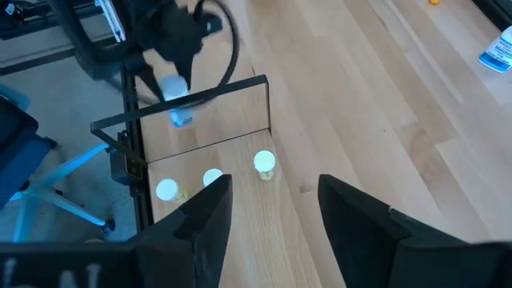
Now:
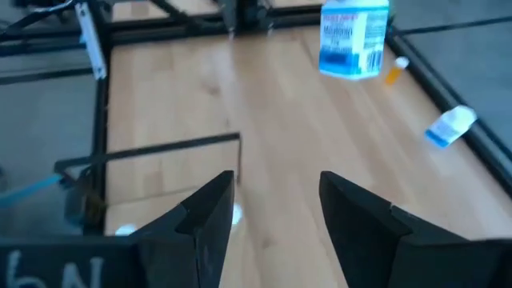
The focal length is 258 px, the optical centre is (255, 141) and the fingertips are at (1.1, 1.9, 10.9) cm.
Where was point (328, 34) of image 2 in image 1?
out of view
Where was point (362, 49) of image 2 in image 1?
out of view
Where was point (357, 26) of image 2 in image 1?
out of view
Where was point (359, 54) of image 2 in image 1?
out of view
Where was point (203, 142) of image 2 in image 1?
[229, 90]
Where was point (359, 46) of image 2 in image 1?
out of view
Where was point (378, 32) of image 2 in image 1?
out of view
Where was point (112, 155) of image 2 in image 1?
[144, 110]
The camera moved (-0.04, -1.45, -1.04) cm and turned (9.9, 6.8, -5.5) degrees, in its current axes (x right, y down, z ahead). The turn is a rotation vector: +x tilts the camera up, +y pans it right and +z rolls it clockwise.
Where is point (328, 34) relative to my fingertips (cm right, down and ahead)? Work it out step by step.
Match in image 1: out of view, so can't triangulate
Depth by eye ≈ 21.2 cm
Right of the camera = (x - centre x) · depth / focal length = (328 - 255) · 21.2 / 258 = 6.0 cm
Down from the camera = (y - centre y) · depth / focal length = (34 - 141) · 21.2 / 258 = -8.8 cm
From the fingertips = (right, down, depth) - fingertips = (6.0, -8.8, 21.2) - (1.1, 1.9, 10.9) = (4.9, -10.7, 10.3) cm
Between the fingers? no
